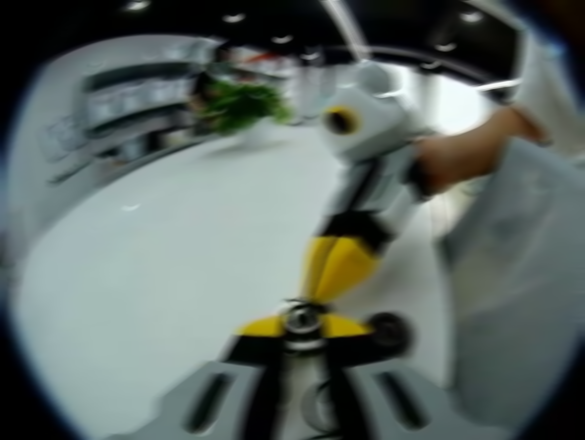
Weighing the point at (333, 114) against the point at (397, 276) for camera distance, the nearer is the point at (333, 114).
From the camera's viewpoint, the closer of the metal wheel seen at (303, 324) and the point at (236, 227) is the metal wheel seen at (303, 324).
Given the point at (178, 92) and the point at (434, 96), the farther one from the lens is the point at (434, 96).
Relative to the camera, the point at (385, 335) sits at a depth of 10.7 cm.
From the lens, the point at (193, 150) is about 88.0 cm away.
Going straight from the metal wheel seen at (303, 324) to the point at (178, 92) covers 249.4 cm.
